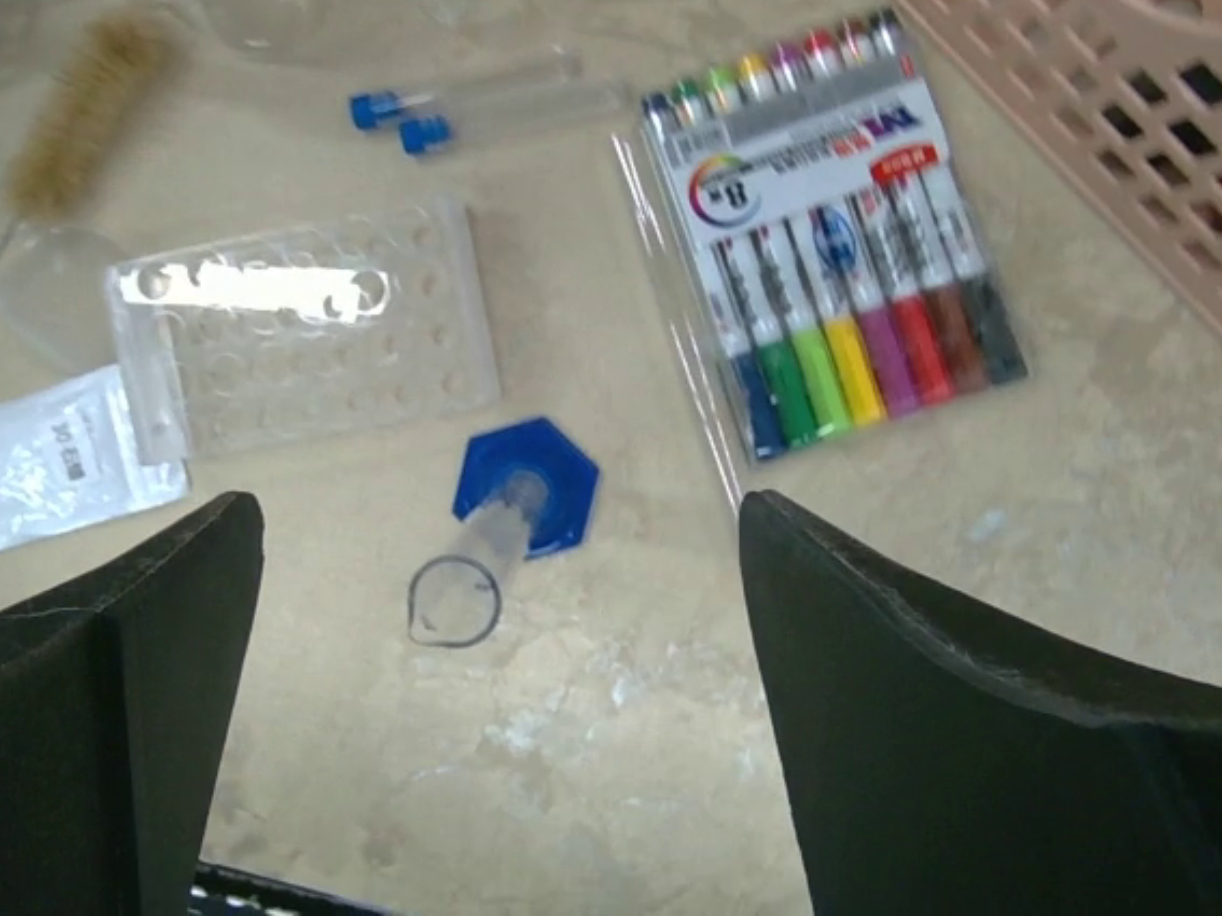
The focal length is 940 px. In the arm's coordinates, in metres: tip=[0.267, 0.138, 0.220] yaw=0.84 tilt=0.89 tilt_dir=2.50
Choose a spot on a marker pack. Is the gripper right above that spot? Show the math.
Marker pack: pixel (804, 220)
Going straight down, the gripper lands at: (565, 447)
Offset right in the picture ≈ 0.086 m
Offset up in the picture ≈ 0.082 m
Picture right, in the arm's axes = (cos(yaw), sin(yaw)) = (cos(0.84), sin(0.84)) = (0.667, 0.745)
Picture up, in the arm's axes = (-sin(yaw), cos(yaw)) = (-0.745, 0.667)
Move = offset right * picture right + offset up * picture up = 0.086 * (0.667, 0.745) + 0.082 * (-0.745, 0.667) = (-0.004, 0.119) m
Target = tip + move = (0.267, 0.138) + (-0.004, 0.119) = (0.263, 0.257) m
Length of the move = sqrt((-0.004)^2 + 0.119^2) = 0.119 m
Lined up (within 0.02 m)? 0.119 >= 0.02, so no
